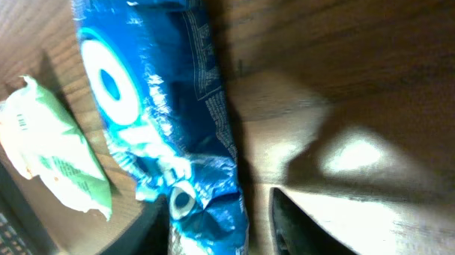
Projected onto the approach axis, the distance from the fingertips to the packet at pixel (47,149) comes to 3.6 in.
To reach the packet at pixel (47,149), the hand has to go left.
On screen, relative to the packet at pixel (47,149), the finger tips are lower.
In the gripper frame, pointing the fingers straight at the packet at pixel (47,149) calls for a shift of 5.2 in left and 1.1 in down.
